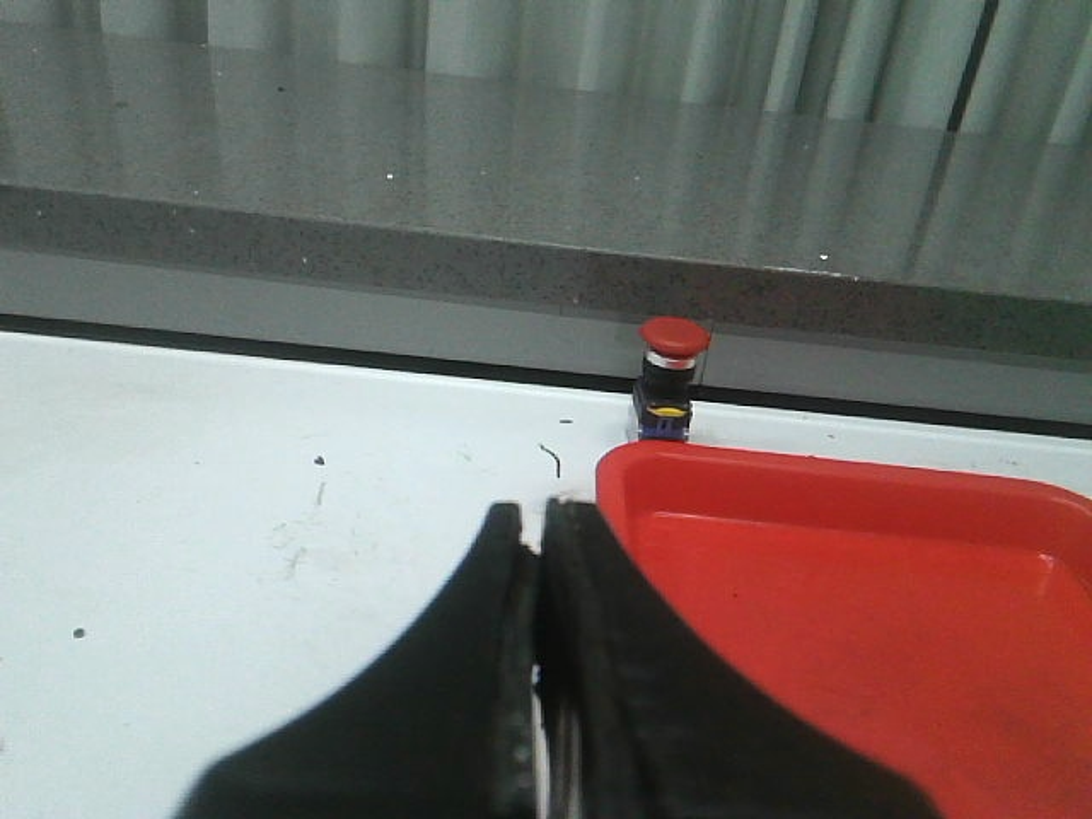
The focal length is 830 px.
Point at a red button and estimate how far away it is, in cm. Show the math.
Position in the image: (673, 336)
Edges: (644, 337), (708, 337)
Span in the image = 708 − 644 = 64 px
True span ≈ 3.6 cm
Depth = focal length × true span ÷ span in the image = 830 × 3.6 ÷ 64 = 46.7 cm
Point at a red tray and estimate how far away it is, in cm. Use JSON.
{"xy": [908, 606], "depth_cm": 39.2}
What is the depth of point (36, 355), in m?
0.527
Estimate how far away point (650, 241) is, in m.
0.545
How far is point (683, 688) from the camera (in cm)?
7.4
